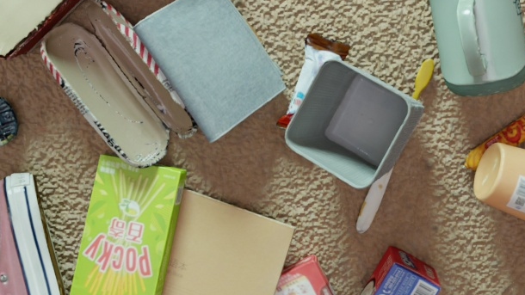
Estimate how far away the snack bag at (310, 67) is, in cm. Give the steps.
Edges: (317, 33), (285, 127)
Real span ≈ 9.8 cm
Apparent span = √((317 - 285)² + (127 - 33)²) = 99 px
Focal length ≈ 790 px
Depth = focal length × real span / apparent span = 790 × 9.8 / 99 = 78.2 cm
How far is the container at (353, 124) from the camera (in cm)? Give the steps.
Edges: (304, 97), (401, 153)
Real span ≈ 10.3 cm
Apparent span = √((401 - 304)² + (153 - 97)²) = 112 px
Depth = focal length × real span / apparent span = 790 × 10.3 / 112 = 72.7 cm
